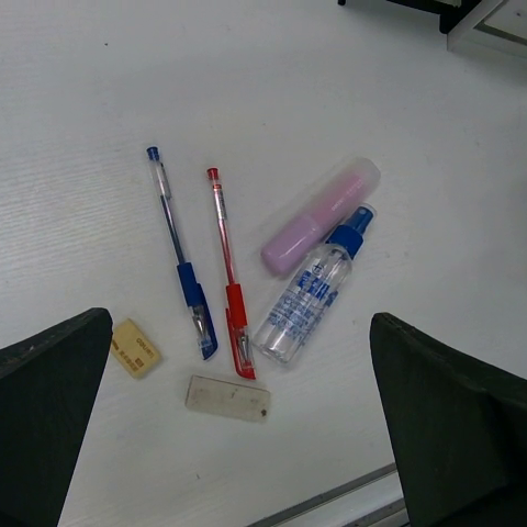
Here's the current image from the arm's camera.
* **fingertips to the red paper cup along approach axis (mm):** No red paper cup in view
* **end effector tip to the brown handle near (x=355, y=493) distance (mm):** Not in view
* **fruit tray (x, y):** Not in frame
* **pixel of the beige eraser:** (x=136, y=347)
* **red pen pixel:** (x=226, y=264)
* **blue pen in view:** Yes
